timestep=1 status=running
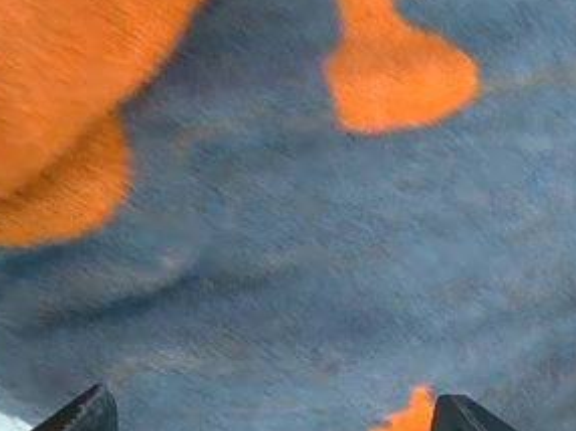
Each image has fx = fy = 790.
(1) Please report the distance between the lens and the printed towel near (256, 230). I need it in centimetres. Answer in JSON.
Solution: {"value_cm": 19.1}
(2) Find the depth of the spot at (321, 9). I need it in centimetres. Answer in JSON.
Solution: {"value_cm": 17.9}
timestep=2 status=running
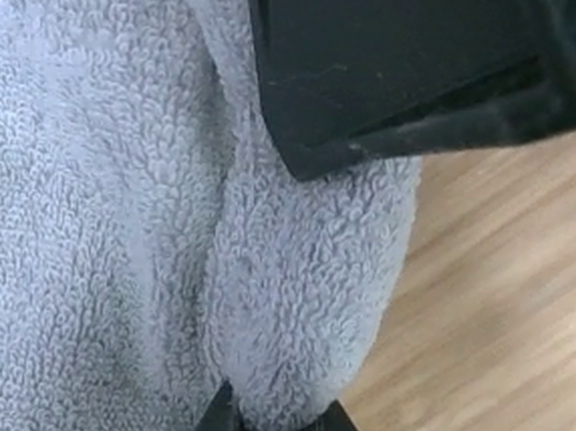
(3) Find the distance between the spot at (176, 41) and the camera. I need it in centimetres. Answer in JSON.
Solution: {"value_cm": 13.5}
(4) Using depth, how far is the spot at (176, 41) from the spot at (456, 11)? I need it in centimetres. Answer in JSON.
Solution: {"value_cm": 7.3}
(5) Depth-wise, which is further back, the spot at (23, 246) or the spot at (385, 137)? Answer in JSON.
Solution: {"value": "spot at (23, 246)"}
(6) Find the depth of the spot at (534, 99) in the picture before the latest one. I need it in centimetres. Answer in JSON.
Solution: {"value_cm": 20.3}
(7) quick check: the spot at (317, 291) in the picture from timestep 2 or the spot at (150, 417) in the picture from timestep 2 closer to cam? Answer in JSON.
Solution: {"value": "spot at (317, 291) in the picture from timestep 2"}
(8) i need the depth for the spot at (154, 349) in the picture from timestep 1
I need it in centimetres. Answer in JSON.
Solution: {"value_cm": 19.2}
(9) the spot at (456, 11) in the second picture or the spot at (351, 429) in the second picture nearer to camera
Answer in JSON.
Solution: {"value": "spot at (456, 11) in the second picture"}
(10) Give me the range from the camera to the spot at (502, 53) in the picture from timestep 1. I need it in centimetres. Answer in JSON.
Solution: {"value_cm": 19.6}
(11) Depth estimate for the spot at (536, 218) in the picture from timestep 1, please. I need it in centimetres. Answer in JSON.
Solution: {"value_cm": 21.5}
